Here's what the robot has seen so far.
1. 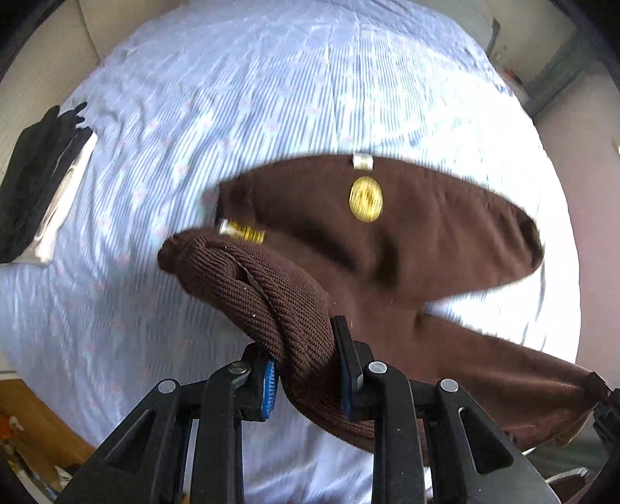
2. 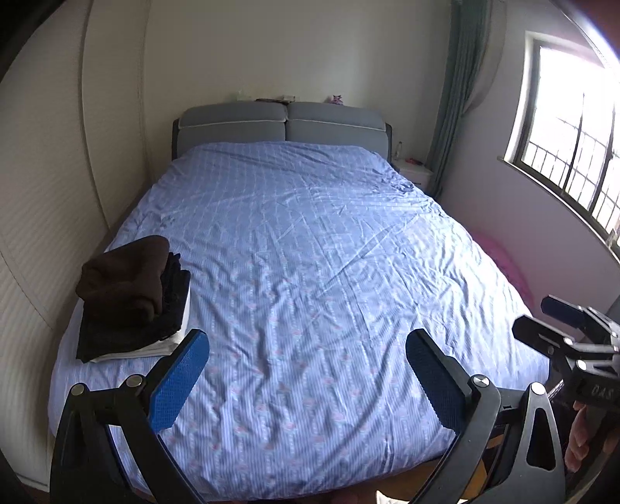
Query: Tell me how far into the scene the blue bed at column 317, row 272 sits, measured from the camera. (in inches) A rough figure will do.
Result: 29 inches
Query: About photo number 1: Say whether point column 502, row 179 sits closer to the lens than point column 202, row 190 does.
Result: No
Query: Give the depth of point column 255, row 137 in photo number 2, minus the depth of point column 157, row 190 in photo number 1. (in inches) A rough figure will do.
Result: 55 inches
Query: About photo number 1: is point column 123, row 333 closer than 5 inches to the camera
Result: No
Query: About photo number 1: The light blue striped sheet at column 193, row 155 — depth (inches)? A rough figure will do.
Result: 10 inches
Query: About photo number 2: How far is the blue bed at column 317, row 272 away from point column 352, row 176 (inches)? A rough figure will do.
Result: 35 inches
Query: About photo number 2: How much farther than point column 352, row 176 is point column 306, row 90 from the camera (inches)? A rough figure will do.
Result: 14 inches
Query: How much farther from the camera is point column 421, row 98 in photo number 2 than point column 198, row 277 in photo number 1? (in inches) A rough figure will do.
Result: 68 inches
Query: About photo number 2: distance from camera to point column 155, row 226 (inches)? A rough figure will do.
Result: 33 inches
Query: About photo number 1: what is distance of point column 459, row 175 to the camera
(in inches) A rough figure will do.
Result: 13 inches
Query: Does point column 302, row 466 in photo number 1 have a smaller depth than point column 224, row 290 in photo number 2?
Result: Yes
